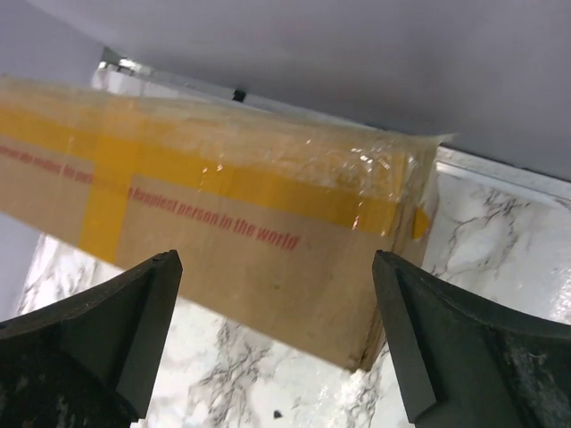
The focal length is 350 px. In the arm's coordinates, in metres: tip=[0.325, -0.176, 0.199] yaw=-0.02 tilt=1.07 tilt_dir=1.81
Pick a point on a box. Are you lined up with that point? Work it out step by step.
Box: at (277, 209)
Going straight down, the gripper lands at: (310, 262)
Error right in the image ≈ -0.018 m
Error up in the image ≈ 0.030 m
Image right, in the arm's axes = (cos(yaw), sin(yaw)) = (cos(-0.02), sin(-0.02)) = (1.000, -0.020)
Image up, in the arm's axes = (-sin(yaw), cos(yaw)) = (0.020, 1.000)
Move = error right × image right + error up × image up = -0.018 × (1.000, -0.020) + 0.030 × (0.020, 1.000) = (-0.017, 0.030) m
New position = tip + move = (0.325, -0.176) + (-0.017, 0.030) = (0.308, -0.146) m
Distance to move = √((-0.017)² + 0.030²) = 0.034 m
Lined up (within 0.02 m)? 0.034 ≥ 0.02, so no
